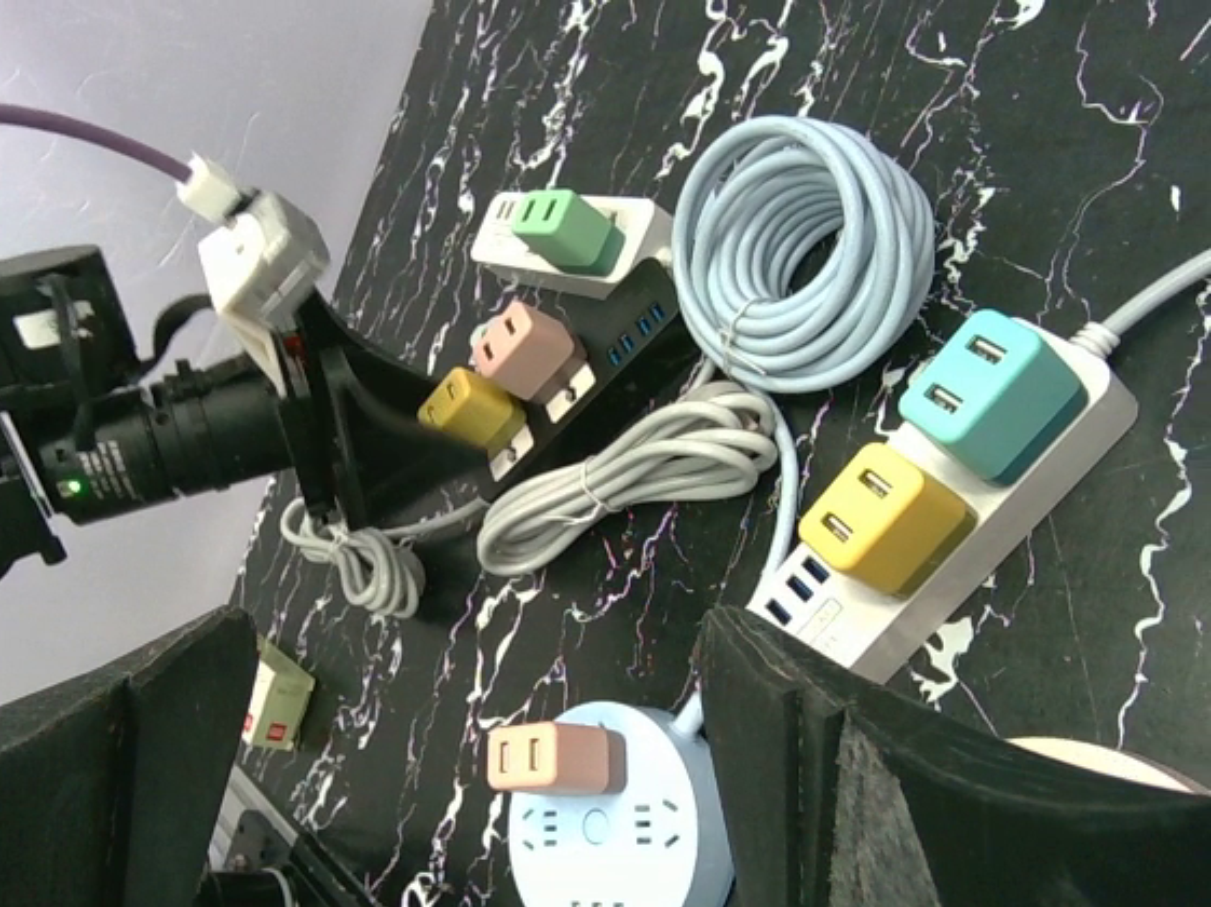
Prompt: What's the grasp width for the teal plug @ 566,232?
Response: 3.5cm.

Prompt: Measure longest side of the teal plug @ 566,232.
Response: 6.0cm.

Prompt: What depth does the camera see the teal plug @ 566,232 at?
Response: 42.4cm.

